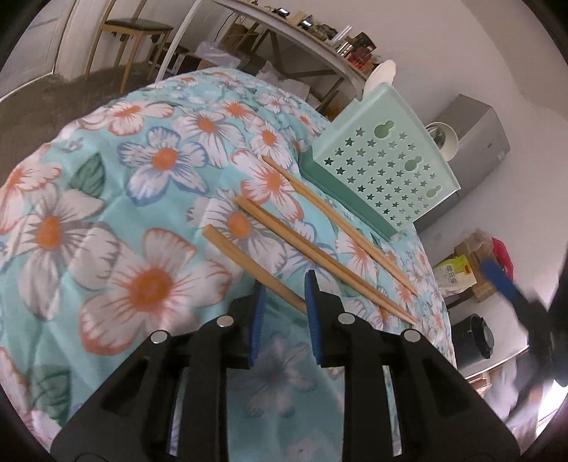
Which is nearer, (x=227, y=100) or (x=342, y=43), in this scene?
(x=227, y=100)

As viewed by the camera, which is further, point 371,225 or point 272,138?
point 371,225

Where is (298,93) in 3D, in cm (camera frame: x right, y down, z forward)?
(8.9, -92.9, 133.6)

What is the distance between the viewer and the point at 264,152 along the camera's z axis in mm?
198

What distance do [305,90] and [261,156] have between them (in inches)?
57.26

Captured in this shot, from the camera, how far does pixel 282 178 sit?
0.190 m

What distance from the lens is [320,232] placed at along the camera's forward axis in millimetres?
185

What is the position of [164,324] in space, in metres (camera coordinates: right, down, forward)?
(-0.051, 0.041, 0.075)

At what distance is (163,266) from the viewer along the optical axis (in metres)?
0.089

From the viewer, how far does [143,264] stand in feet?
0.272

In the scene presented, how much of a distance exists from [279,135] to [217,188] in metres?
0.119

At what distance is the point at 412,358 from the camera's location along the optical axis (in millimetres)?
53

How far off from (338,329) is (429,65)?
8.581 ft

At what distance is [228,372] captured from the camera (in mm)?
79

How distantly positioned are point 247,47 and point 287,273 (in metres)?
2.066

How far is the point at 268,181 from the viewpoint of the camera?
179 mm
